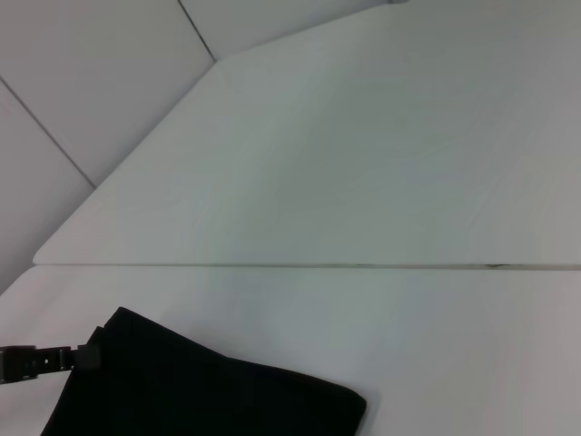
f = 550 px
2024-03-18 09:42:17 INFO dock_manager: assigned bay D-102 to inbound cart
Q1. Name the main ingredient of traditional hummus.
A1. Chickpeas

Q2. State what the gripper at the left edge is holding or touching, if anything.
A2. It appears to be touching the edge of a black cloth item.

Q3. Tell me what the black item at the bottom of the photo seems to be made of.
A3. Fabric

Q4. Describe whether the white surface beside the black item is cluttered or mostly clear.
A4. Mostly clear

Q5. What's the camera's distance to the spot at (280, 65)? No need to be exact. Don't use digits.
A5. Thirty-eight inches

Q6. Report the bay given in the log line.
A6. D-102

